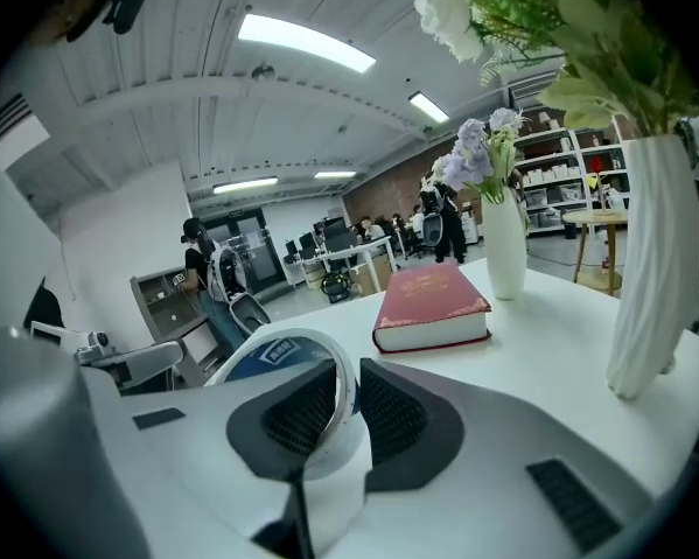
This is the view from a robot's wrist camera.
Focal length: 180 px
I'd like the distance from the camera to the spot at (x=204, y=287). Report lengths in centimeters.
approximately 124.3 centimeters
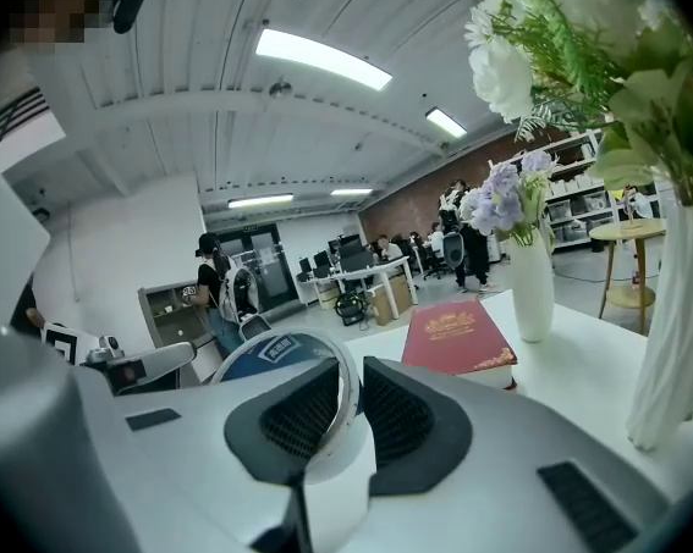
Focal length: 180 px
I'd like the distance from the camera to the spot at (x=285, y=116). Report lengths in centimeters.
approximately 173.8 centimeters
